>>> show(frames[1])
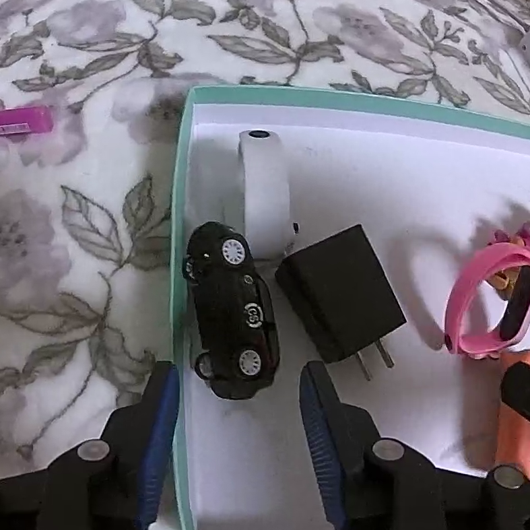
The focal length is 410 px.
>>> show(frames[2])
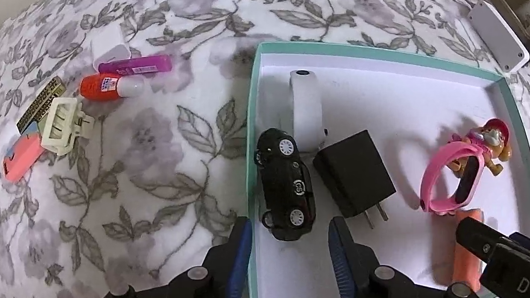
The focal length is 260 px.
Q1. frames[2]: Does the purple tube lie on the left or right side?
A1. left

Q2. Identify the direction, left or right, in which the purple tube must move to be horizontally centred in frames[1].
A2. right

